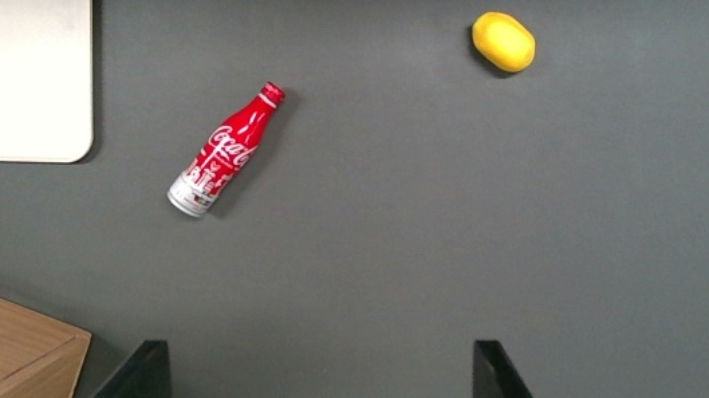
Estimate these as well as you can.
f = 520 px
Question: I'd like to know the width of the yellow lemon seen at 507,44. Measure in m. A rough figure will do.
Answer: ~0.06 meters

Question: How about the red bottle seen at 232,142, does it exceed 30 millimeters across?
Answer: Yes

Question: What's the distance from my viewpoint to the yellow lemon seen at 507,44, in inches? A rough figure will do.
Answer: ~24 inches

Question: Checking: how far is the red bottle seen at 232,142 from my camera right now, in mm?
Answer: ~619 millimeters

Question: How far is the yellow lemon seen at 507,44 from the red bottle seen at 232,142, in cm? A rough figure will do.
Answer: ~35 centimeters

